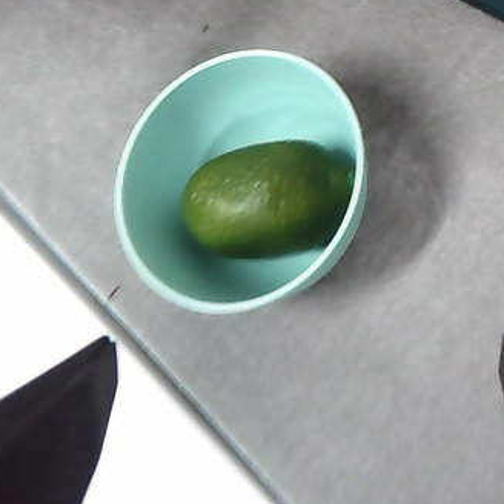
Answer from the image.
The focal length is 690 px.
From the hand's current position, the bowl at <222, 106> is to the left.
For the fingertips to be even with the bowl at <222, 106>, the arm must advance 23.7cm.
